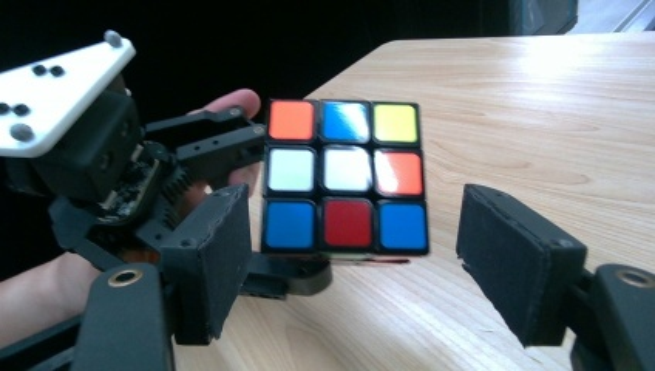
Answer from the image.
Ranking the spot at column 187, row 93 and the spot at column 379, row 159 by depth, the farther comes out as the spot at column 187, row 93.
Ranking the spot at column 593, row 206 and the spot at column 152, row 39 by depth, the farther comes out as the spot at column 152, row 39.
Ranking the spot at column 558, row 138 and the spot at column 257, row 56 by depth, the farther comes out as the spot at column 257, row 56.
